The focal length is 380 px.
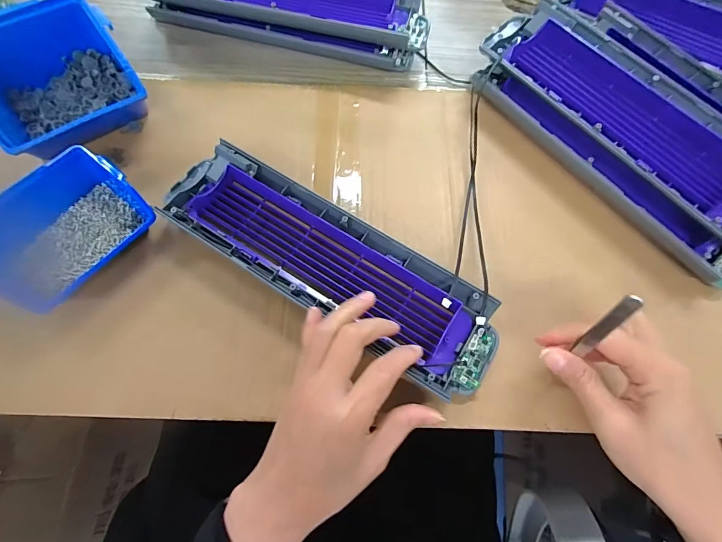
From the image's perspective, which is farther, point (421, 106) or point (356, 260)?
point (421, 106)

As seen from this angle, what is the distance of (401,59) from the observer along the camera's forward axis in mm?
411

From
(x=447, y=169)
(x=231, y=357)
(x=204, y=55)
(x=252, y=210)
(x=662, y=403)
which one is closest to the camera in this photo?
(x=662, y=403)

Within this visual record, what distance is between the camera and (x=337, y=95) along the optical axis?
0.393m

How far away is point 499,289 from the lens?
316 millimetres

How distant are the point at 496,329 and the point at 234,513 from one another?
0.220m

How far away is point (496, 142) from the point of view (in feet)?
1.202

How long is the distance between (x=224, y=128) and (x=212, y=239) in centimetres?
13.5

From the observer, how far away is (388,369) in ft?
0.761

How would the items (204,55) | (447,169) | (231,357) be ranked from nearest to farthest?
(231,357) → (447,169) → (204,55)

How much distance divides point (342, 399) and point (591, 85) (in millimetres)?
370

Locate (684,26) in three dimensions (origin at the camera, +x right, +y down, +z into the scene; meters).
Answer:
(0.343, -0.259, 0.401)

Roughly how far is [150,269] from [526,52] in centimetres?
40.1

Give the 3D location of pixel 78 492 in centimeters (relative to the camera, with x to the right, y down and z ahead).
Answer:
(-45.0, 35.3, 60.4)

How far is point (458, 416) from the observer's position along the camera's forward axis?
27.5 centimetres

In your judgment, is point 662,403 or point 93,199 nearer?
point 662,403

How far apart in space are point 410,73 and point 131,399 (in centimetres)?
40.8

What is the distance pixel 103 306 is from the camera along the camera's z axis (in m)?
0.289

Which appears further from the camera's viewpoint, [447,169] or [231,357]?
[447,169]

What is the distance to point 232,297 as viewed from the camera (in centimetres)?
30.1

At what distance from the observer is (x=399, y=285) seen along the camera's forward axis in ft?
0.991

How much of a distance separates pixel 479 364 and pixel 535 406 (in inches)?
2.02

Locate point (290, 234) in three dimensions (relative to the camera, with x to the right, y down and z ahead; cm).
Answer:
(-5.9, -3.1, 31.8)
